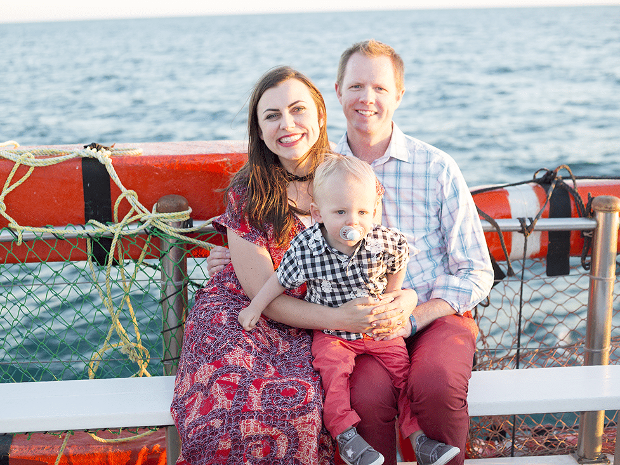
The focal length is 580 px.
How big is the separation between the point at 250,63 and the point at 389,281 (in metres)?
30.1

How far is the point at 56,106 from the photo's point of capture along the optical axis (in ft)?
54.8

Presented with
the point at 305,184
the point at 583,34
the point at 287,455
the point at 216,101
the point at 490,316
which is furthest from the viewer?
the point at 583,34

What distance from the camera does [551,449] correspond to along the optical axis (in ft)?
8.36

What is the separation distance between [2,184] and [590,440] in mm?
2555

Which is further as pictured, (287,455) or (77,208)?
(77,208)

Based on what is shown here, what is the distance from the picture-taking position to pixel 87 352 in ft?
14.4

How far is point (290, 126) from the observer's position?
2003 mm

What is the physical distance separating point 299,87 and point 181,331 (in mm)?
1112

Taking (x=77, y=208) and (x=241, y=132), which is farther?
(x=241, y=132)

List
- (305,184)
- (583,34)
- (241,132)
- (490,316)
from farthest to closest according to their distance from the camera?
(583,34)
(241,132)
(490,316)
(305,184)

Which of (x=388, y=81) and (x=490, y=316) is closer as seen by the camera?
(x=388, y=81)

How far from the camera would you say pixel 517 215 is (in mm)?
2479

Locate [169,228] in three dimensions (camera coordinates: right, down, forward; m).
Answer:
(-0.56, -0.02, 2.29)

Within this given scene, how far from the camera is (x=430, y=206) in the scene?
2.13 m

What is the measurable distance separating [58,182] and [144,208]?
0.38 metres

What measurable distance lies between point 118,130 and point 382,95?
12696 mm

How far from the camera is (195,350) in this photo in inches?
73.3

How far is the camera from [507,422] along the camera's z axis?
271cm

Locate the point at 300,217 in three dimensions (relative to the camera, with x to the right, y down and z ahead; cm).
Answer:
(-3, -6, 211)

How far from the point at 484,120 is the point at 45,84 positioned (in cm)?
1689

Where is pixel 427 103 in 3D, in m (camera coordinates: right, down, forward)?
(3.34, -3.67, 16.52)

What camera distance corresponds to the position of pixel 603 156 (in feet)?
33.0
